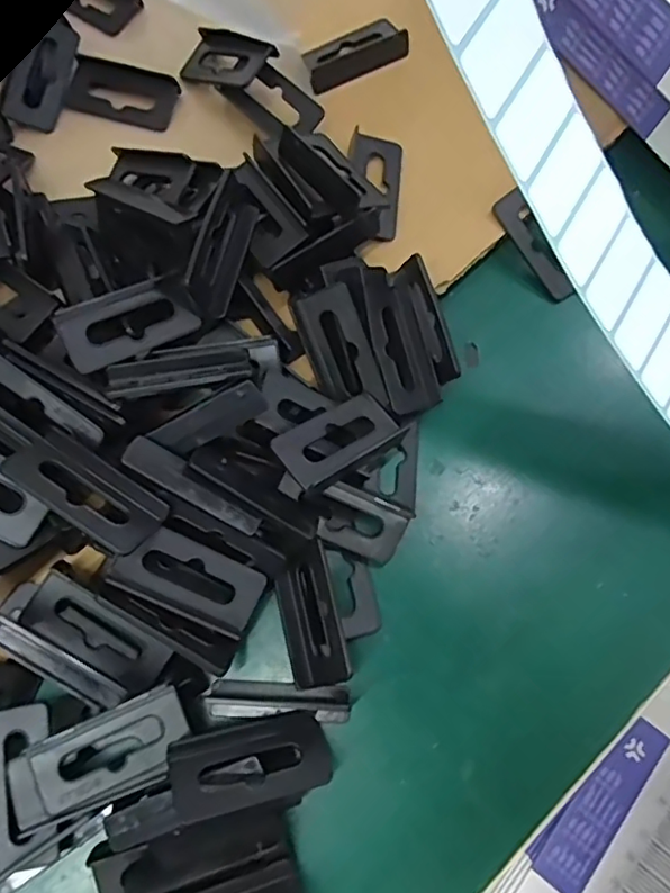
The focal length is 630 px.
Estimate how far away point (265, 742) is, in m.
0.19
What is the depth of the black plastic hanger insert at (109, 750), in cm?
19.1
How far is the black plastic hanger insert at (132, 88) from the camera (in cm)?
27.3
